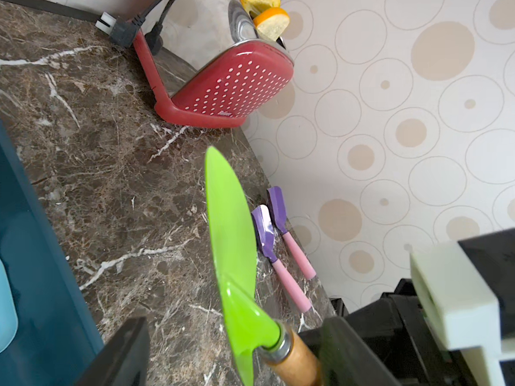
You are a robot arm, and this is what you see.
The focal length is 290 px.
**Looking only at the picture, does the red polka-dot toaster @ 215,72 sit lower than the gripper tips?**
no

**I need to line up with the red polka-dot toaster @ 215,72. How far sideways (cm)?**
left: 2.6

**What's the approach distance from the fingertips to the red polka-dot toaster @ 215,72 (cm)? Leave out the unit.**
37.1

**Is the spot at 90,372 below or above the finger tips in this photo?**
below

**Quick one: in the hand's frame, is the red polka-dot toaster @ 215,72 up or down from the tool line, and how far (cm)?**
up: 1.2

